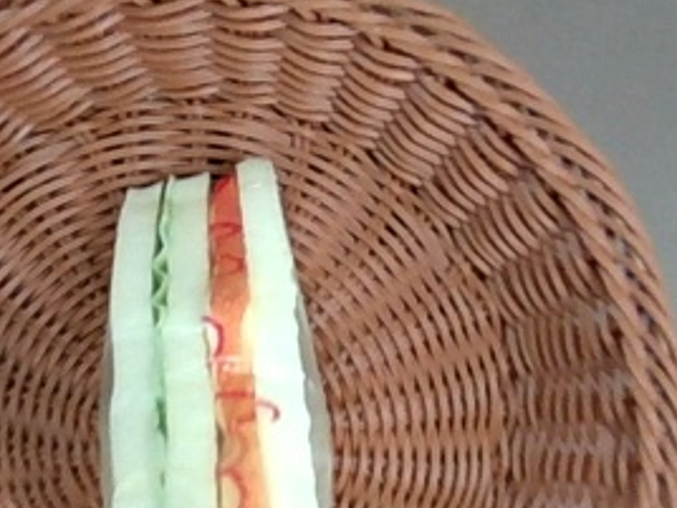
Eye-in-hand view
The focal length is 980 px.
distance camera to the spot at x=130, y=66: 12 inches
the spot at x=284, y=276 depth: 10 inches
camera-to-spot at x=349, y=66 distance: 11 inches
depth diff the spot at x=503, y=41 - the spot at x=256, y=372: 4 inches
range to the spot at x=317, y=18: 11 inches
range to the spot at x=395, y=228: 13 inches
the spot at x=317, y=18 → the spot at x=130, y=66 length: 2 inches
